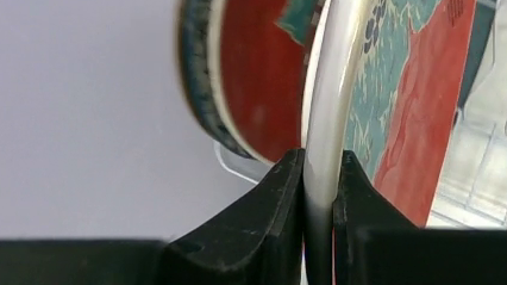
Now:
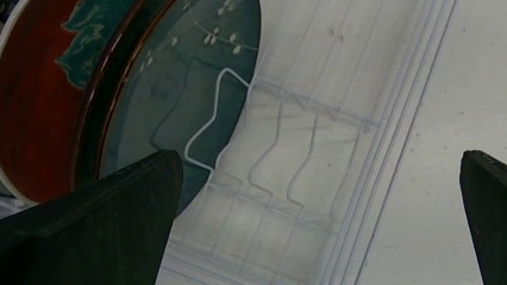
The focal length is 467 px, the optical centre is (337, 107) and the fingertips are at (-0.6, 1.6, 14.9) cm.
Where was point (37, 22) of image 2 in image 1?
out of view
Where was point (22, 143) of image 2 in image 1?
[262, 112]
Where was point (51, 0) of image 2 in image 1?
out of view
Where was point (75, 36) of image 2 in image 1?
out of view
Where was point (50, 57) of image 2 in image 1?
[270, 22]
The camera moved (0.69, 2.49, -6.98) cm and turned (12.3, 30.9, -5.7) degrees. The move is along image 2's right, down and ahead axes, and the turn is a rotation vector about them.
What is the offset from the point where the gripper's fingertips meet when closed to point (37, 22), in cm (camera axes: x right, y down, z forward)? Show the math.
Match in image 1: out of view, so can't triangulate
Estimated depth ≈ 27.1 cm
Right of the camera ≈ -17.7 cm
Down from the camera ≈ -5.0 cm
Offset = (right, down, depth) - fingertips = (-17.7, -5.0, 27.1) - (-0.6, 1.6, 14.9) = (-17.1, -6.6, 12.2) cm
Between the fingers? no
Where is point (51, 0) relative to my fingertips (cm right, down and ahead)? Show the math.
Match in image 1: out of view, so can't triangulate
Estimated depth ≈ 27.5 cm
Right of the camera ≈ -17.1 cm
Down from the camera ≈ -6.4 cm
Offset = (right, down, depth) - fingertips = (-17.1, -6.4, 27.5) - (-0.6, 1.6, 14.9) = (-16.5, -8.0, 12.6) cm
Between the fingers? no
